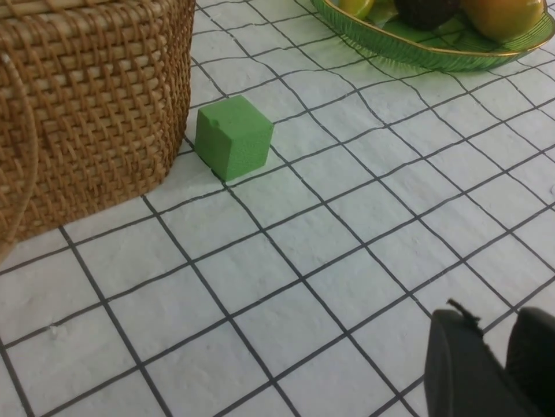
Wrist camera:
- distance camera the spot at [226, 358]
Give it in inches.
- 10.1in
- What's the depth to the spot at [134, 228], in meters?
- 0.303m
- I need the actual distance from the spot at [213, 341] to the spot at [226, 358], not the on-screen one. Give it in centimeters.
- 1.1cm
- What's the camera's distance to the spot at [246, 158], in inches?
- 13.3in
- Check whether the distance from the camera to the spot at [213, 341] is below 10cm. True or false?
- false
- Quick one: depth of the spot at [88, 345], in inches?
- 9.9in
